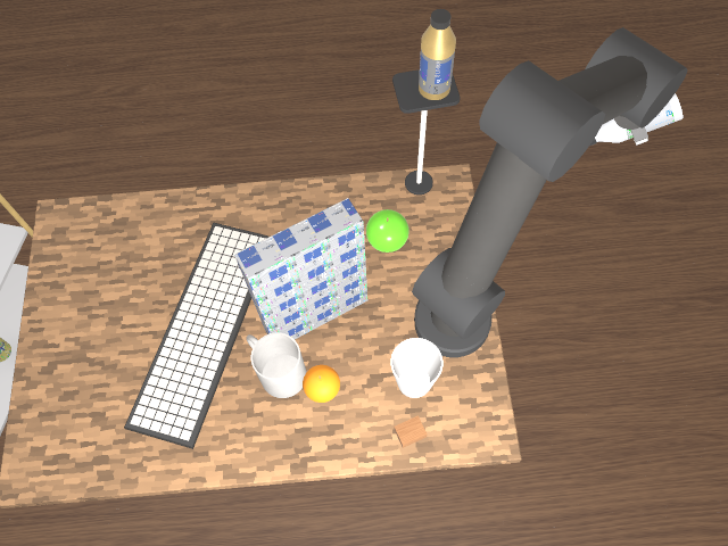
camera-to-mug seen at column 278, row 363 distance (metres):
1.33
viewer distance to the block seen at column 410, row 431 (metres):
1.25
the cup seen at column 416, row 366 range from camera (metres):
1.32
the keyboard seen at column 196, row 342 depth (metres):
1.34
